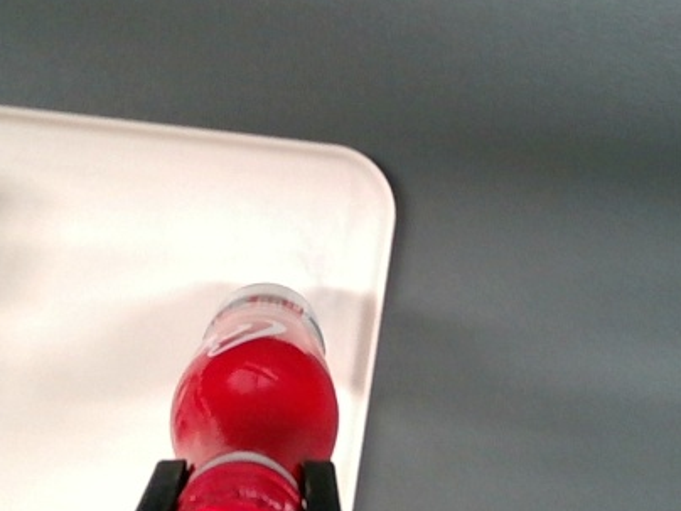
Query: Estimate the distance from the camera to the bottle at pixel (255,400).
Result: 16.5 centimeters
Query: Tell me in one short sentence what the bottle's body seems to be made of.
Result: It seems to be made of clear plastic.
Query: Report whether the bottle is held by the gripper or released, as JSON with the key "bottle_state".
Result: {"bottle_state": "held"}
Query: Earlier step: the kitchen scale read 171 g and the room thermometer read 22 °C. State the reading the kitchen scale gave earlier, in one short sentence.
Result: The kitchen scale read 171 g.
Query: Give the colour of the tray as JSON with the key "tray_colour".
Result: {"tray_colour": "white"}
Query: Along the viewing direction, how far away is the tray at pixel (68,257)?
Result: 34.2 centimeters
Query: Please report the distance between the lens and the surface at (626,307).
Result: 35.2 centimeters
